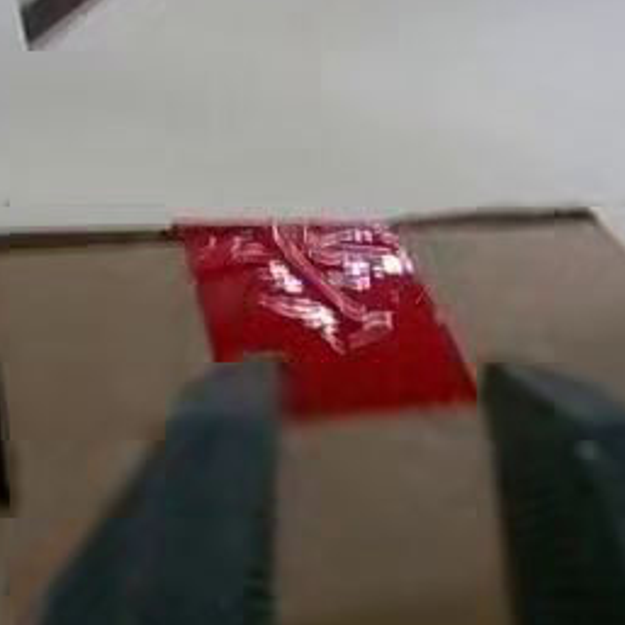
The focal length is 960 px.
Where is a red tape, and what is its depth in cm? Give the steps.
Location: (329, 297)
Endpoints: (206, 325), (432, 304)
Apparent size = √((432 - 206)² + (325 - 304)²) = 227 px
Physical size ≈ 4.0 cm
Distance from the camera = focal length · physical size / apparent size = 960 · 4.0 / 227 = 16.9 cm
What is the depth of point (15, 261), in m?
0.162
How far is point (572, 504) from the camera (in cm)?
7.4
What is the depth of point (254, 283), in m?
0.165
